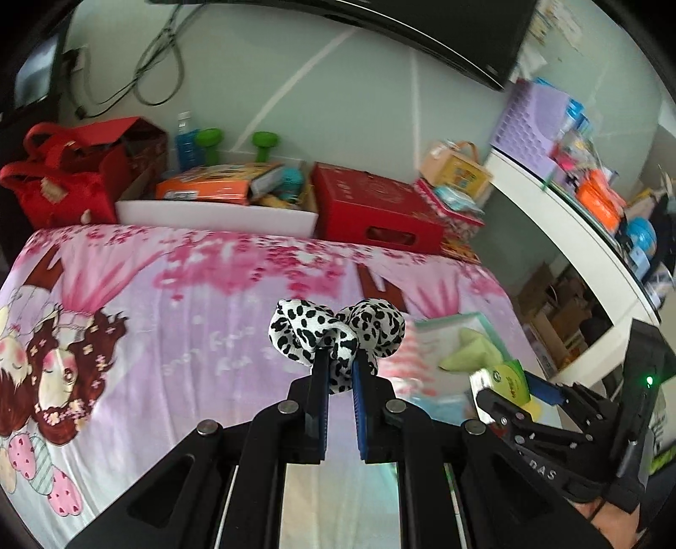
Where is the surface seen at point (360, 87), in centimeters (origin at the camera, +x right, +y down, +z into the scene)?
(6.4, -54.8, 54.0)

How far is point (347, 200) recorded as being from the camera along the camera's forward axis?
0.55 metres

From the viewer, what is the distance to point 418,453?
0.06m

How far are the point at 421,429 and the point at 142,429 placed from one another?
0.890 feet

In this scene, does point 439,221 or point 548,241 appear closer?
point 439,221

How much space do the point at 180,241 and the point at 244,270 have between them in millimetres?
132

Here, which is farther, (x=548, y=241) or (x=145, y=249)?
(x=548, y=241)

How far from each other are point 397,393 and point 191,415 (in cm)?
22.3

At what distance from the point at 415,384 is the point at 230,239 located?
36.4 cm

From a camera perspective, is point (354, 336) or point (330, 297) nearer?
point (354, 336)

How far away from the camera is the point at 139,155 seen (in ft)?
1.29

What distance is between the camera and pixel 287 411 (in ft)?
0.24

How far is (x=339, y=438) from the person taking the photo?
251 millimetres

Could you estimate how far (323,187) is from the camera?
58.9 centimetres

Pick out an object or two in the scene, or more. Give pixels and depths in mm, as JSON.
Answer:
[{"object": "leopard-print scrunchie", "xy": [336, 334], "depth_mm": 112}]

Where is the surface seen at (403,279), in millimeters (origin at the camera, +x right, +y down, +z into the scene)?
(125, -21, 475)

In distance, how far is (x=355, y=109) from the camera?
0.59 meters

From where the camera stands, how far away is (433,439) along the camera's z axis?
0.06 meters
